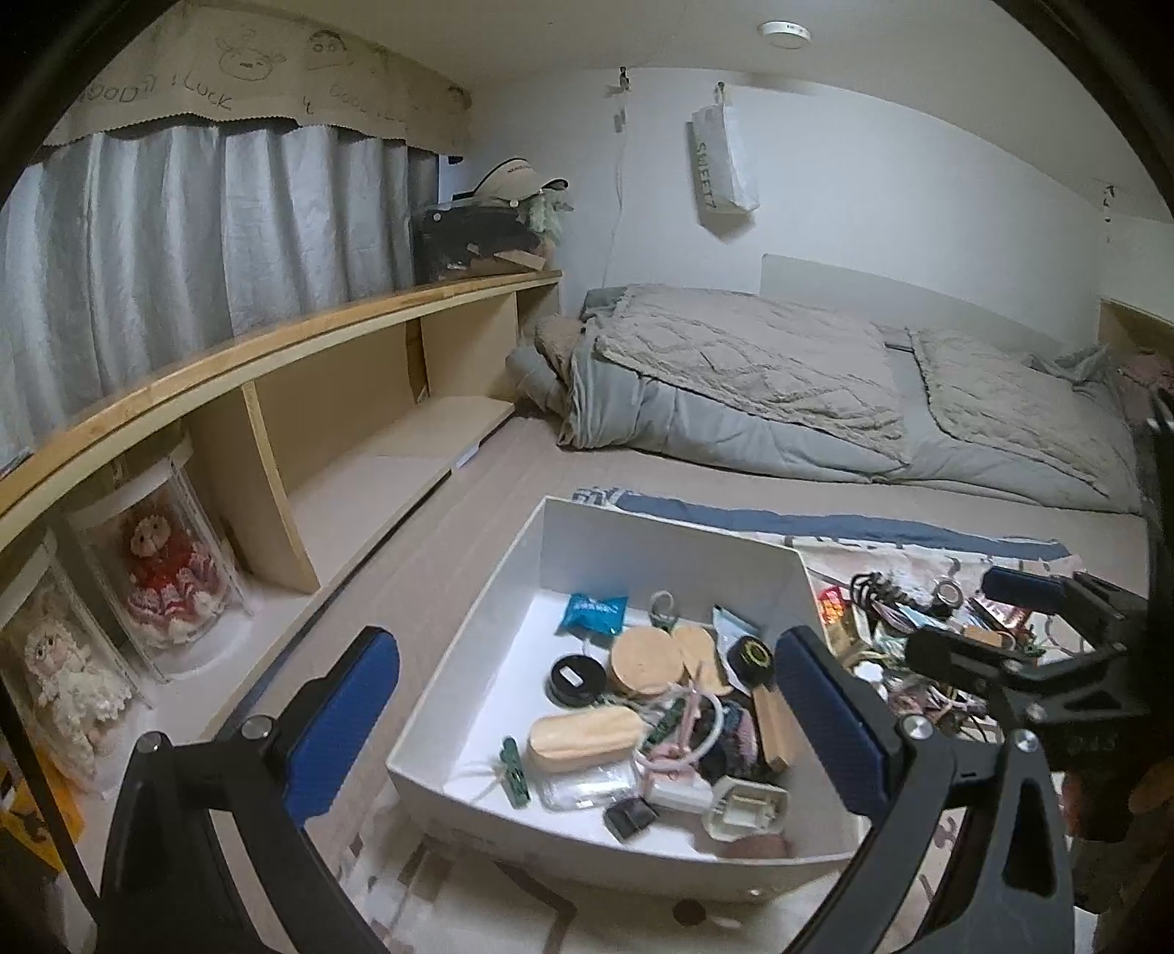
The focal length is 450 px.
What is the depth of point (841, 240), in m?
0.93
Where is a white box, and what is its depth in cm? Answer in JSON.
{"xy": [442, 750], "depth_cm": 27.3}
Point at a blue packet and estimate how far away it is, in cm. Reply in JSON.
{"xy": [601, 617], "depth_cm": 43.9}
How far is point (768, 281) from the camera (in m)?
1.04
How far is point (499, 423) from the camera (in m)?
0.92
